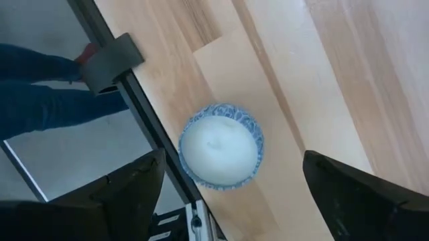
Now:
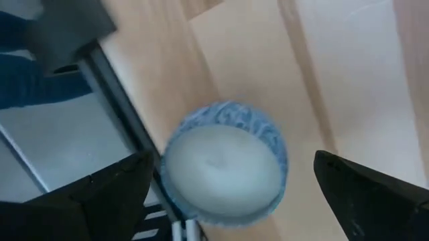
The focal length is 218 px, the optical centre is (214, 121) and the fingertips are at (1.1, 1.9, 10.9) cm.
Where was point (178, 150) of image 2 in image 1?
[189, 137]
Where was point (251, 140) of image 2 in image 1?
[235, 124]
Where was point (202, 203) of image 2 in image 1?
[207, 176]
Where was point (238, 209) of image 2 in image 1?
[232, 178]
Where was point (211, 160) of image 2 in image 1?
[211, 142]
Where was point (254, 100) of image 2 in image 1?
[239, 102]
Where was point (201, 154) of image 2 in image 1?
[204, 138]
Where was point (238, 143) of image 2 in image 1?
[227, 127]
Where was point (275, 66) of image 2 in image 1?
[252, 80]
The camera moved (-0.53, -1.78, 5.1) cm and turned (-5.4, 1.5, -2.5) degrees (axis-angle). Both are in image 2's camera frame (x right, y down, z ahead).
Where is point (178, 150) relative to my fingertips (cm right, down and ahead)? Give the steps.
Match in image 1: (189, 137)
Lens distortion: small
Corrected for the turn = (189, 137) rotated by (5.4, -1.5, 2.5) degrees = (183, 115)
Disparity in y = 115 − 150 = -35 px
Pixels from centre = 115 − 121 = -6 px
Depth = (focal length × move down − pixels from centre × move ahead) / disparity = (218 × (-1.78) − (-6) × 5.1) / (-35) = (-388.04 − (-30.6)) / (-35) = -357.44 / (-35) = 10.2 cm
Right of the camera = (x − centre x) × depth / focal length = (178 − 214) × 10.2 / 218 = -1.7 cm
Down from the camera = (y − centre y) × depth / focal length = (150 − 121) × 10.2 / 218 = 1.4 cm
From the fingertips = (right, down, depth) − fingertips = (-1.7, 1.4, 10.2) − (1.1, 1.9, 10.9) = (-2.8, -0.5, -0.7) cm
Is that point where the fingertips would close? maybe
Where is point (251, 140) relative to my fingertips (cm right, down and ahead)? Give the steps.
Match in image 1: (235, 124)
Lens distortion: small
Corrected for the turn = (235, 124) rotated by (5.4, -1.5, 2.5) degrees = (230, 104)
Disparity in y = 104 − 140 = -36 px
Pixels from centre = 104 − 121 = -17 px
Depth = (focal length × move down − pixels from centre × move ahead) / disparity = (218 × (-1.78) − (-17) × 5.1) / (-36) = (-388.04 − (-86.7)) / (-36) = -301.34 / (-36) = 8.4 cm
Right of the camera = (x − centre x) × depth / focal length = (251 − 214) × 8.4 / 218 = 1.4 cm
Down from the camera = (y − centre y) × depth / focal length = (140 − 121) × 8.4 / 218 = 0.7 cm
From the fingertips = (right, down, depth) − fingertips = (1.4, 0.7, 8.4) − (1.1, 1.9, 10.9) = (0.3, -1.2, -2.5) cm
Is that point where the fingertips would close? no
